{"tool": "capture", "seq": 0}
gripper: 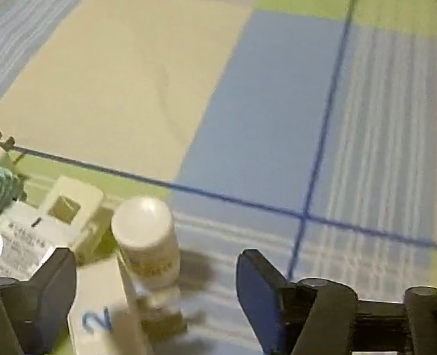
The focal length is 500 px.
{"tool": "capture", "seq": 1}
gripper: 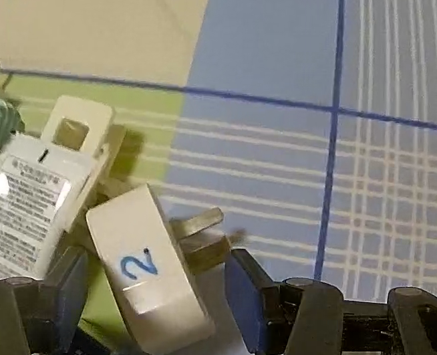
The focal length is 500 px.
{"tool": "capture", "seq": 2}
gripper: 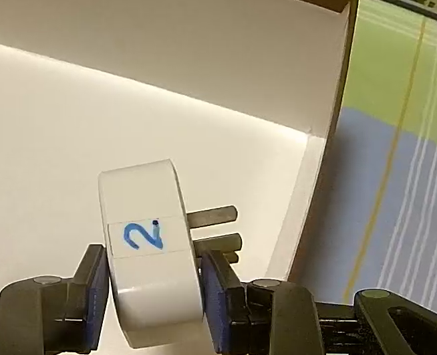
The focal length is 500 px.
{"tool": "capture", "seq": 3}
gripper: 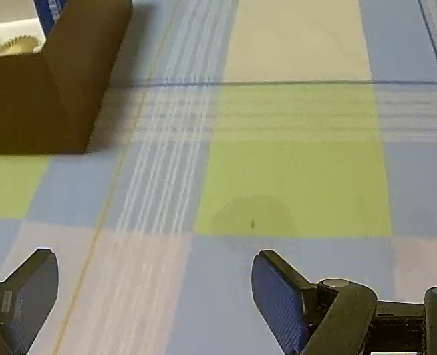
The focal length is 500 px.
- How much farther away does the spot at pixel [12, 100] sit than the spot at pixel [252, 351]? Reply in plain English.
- Behind the spot at pixel [252, 351], at a greater camera distance, sits the spot at pixel [12, 100], by 8.6 centimetres.
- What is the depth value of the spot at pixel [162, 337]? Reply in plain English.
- From the viewpoint of this photo, the spot at pixel [162, 337] is 32.5 centimetres away.
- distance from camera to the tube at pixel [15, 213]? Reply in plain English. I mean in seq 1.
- The photo places the tube at pixel [15, 213] at a depth of 19.4 centimetres.
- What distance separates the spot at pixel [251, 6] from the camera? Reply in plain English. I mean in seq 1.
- From where the picture was taken, the spot at pixel [251, 6] is about 27.2 centimetres away.
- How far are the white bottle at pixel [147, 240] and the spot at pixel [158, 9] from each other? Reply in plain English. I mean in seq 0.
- Measured in 3D, the distance from the white bottle at pixel [147, 240] to the spot at pixel [158, 9] is 23.8 centimetres.
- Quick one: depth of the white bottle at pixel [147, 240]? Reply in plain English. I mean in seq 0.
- As far as I can tell, the white bottle at pixel [147, 240] is 21.3 centimetres from the camera.
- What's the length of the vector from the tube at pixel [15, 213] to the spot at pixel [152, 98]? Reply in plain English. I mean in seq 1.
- The spot at pixel [152, 98] lies at a distance from the tube at pixel [15, 213] of about 9.5 centimetres.
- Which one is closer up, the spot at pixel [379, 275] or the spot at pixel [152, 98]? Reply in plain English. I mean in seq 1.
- From the camera's viewpoint, the closer of the spot at pixel [379, 275] and the spot at pixel [152, 98] is the spot at pixel [379, 275].
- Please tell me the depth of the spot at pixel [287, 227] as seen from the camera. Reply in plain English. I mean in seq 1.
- Measured from the camera, the spot at pixel [287, 227] is 22.3 centimetres away.
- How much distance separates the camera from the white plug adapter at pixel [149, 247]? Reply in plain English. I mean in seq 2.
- From where the picture was taken, the white plug adapter at pixel [149, 247] is about 13.6 centimetres away.
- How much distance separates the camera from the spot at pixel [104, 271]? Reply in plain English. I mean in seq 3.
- From the lens, the spot at pixel [104, 271] is about 36.4 centimetres away.
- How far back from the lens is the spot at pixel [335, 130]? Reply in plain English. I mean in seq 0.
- Looking through the camera, the spot at pixel [335, 130] is about 30.5 centimetres away.
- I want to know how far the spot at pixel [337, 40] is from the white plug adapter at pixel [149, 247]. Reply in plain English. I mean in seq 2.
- Taking depth into account, the spot at pixel [337, 40] and the white plug adapter at pixel [149, 247] are 16.0 centimetres apart.
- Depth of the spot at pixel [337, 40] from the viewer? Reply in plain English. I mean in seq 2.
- As far as I can tell, the spot at pixel [337, 40] is 24.3 centimetres from the camera.
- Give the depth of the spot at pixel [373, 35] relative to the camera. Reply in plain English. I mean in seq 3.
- The spot at pixel [373, 35] has a depth from the camera of 51.3 centimetres.
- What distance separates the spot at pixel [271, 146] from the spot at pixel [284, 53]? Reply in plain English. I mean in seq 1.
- Between the spot at pixel [271, 146] and the spot at pixel [284, 53], the distance is 5.5 centimetres.
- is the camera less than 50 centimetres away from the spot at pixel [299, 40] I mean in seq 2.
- Yes.
